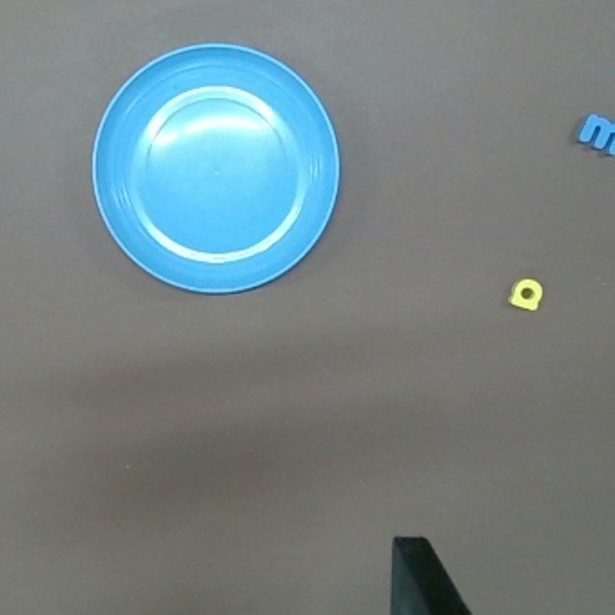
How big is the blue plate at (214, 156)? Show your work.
Real size ≈ 19.8 cm
Edges: (128, 255), (301, 82)
Size in the image = √((301 - 128)² + (255 - 82)²) = 245 px
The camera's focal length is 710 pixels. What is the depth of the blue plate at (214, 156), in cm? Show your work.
Distance = focal length · real size / size in the image = 710 · 19.8 / 245 = 57.4 cm
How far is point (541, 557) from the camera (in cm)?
63.8
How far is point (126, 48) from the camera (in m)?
0.58
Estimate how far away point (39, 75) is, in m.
0.58
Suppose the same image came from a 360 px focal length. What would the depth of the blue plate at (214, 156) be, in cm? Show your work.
Distance = focal length · real size / size in the image = 360 · 19.8 / 245 = 29.1 cm
